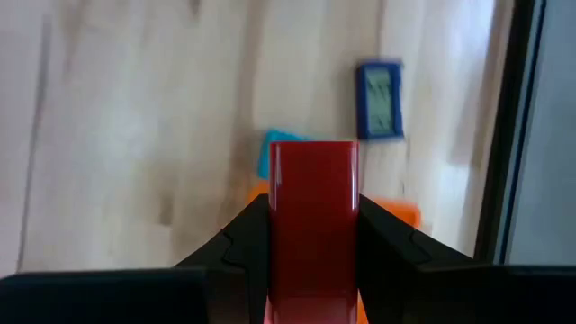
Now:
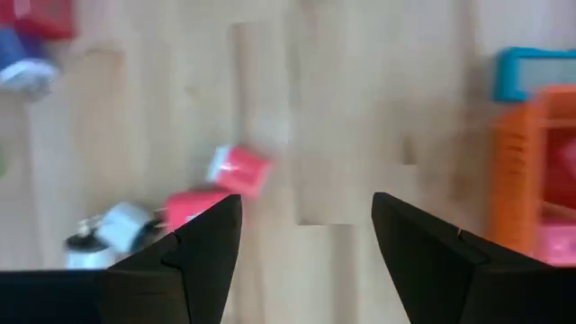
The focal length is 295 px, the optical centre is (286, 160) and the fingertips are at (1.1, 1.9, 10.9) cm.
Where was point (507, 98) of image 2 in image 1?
[263, 176]
